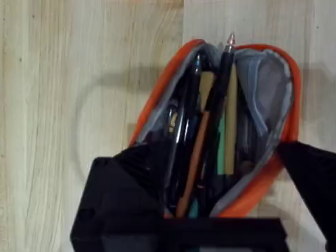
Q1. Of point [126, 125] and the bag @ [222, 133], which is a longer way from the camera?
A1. point [126, 125]

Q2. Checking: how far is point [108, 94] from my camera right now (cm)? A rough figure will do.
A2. 30cm

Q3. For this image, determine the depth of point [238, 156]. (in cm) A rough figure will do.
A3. 26cm

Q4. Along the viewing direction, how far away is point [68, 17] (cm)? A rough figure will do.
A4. 30cm

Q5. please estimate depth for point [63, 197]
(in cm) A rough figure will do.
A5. 30cm

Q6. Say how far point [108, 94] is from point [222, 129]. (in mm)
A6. 135mm

